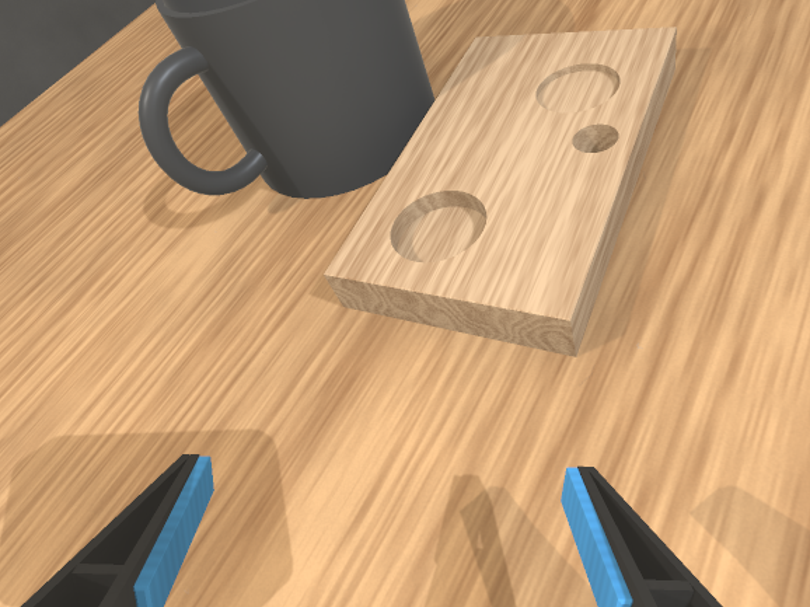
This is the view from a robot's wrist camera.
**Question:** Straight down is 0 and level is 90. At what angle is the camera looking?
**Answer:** Around 42 degrees

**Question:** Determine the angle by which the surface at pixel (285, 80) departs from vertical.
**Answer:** Around 0 degrees

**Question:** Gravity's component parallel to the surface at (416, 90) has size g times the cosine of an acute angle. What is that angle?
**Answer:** Around 0 degrees

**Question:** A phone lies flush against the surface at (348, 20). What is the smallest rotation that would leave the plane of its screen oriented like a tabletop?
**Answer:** Around 90 degrees

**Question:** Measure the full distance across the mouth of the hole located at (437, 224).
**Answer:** Around 1.3in

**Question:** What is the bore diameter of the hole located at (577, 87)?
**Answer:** Around 1.2in

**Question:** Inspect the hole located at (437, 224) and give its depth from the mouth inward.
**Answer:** Around 0.3in

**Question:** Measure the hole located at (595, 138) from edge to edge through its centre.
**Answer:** Around 0.6in

